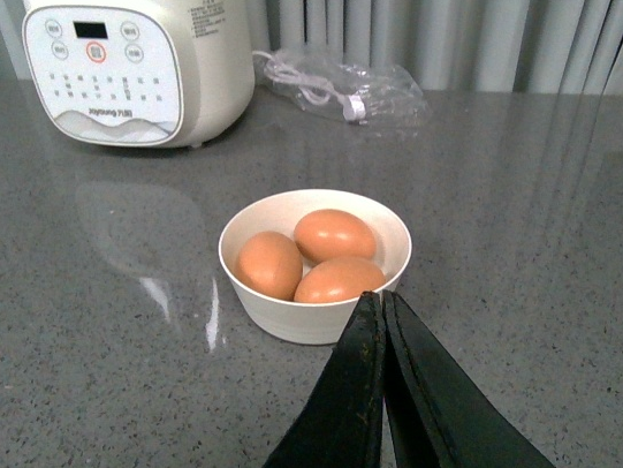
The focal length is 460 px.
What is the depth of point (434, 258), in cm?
34.4
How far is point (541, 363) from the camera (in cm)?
26.1
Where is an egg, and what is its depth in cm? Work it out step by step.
Position in the image: (339, 279)
Edge pixels: (296, 290), (379, 269)
Apparent size = √((379 − 296)² + (290 − 269)²) = 86 px
Actual size ≈ 5.1 cm
Depth = focal length × actual size ÷ apparent size = 460 × 5.1 ÷ 86 = 27.3 cm
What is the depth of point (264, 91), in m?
0.68
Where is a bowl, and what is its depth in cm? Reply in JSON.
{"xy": [303, 323], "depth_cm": 24.8}
